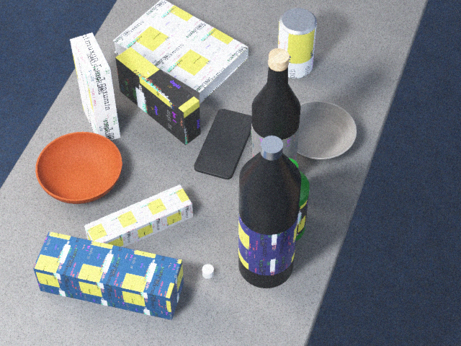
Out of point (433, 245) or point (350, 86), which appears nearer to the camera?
point (350, 86)

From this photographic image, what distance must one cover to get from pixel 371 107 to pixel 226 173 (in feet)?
0.99

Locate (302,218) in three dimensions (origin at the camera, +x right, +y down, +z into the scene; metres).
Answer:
(0.115, 0.073, 1.553)

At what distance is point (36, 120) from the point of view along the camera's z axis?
2.65m

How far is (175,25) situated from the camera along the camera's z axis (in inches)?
72.45

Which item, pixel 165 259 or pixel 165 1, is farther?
pixel 165 1

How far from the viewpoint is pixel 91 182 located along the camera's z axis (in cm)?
165.9

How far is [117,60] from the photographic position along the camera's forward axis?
67.34 inches

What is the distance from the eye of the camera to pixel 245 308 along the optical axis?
4.988 ft

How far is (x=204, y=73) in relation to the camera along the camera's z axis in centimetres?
176.8

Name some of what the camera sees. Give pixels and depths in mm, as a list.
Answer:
- bottle (268, 215): 1377 mm
- box (142, 218): 1572 mm

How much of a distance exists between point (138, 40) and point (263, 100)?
42.1 cm

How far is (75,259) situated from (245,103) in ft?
1.51

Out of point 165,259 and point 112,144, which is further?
point 112,144

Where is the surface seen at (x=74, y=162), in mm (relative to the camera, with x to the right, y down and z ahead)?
(-268, -18, 1683)

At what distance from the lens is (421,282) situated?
2350 millimetres

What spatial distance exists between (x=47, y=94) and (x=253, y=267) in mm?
1368

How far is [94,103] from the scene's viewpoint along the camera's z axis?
5.329 ft
